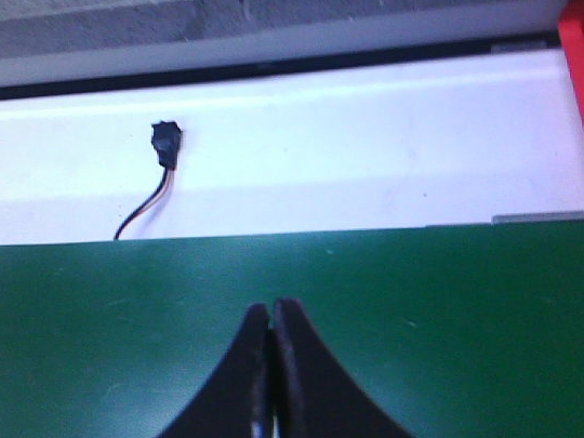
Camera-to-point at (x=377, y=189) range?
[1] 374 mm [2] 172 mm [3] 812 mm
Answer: 1
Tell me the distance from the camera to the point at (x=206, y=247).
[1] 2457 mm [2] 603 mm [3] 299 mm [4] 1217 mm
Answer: 3
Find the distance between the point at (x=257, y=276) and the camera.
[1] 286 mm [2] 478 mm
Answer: 1
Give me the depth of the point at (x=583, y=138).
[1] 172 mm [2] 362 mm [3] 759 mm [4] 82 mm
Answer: 2
